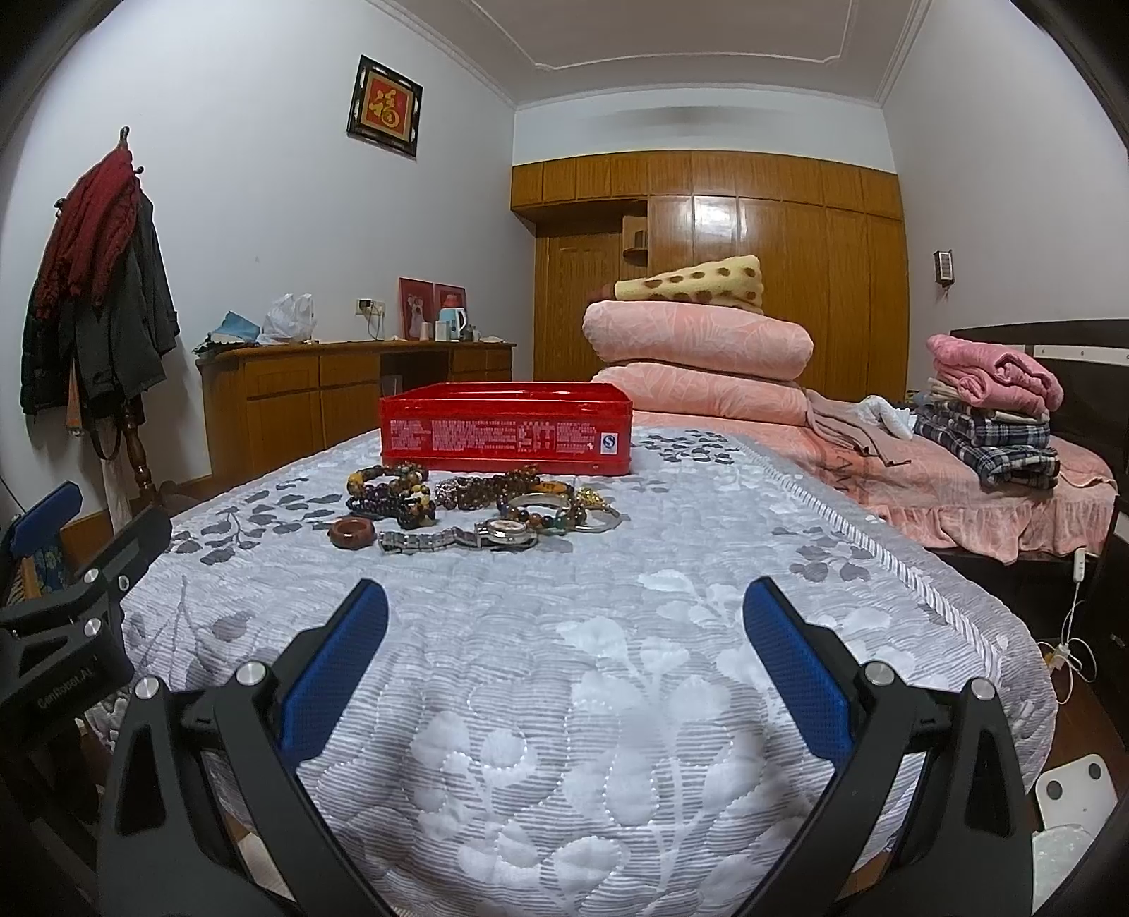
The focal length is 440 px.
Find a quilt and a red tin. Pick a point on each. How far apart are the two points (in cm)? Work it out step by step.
Quilt: pixel (565, 706), depth ≈ 12.6 cm
Red tin: pixel (505, 431), depth ≈ 39.1 cm
Offset across the image ≈ 12.1 cm
Depth offset = 39.1 − 12.6 = 26.5 cm
Straight-line distance = √(offset across the image² + depth offset²) = √(12.1² + 26.5²) = 29.1 cm
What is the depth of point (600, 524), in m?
0.286
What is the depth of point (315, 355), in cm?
157.2
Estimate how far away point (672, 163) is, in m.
2.991
